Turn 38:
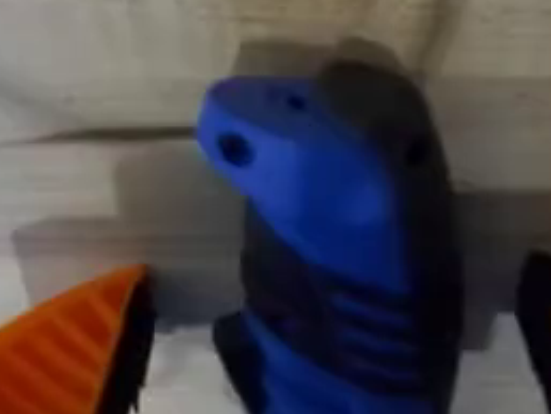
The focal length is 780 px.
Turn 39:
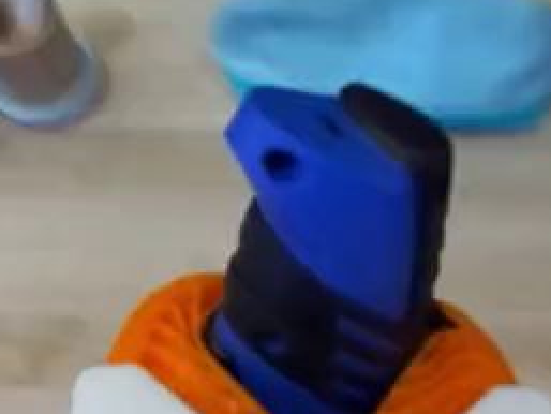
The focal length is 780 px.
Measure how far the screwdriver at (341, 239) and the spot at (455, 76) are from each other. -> 36.8 centimetres
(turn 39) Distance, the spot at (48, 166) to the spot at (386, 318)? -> 43.1 centimetres
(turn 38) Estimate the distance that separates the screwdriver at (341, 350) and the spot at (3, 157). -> 8.8 centimetres
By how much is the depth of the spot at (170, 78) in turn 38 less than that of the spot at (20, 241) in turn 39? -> 35.6 centimetres
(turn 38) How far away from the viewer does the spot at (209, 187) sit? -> 18.2 centimetres
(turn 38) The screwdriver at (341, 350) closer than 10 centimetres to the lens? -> no
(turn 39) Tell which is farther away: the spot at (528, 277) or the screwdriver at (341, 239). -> the spot at (528, 277)
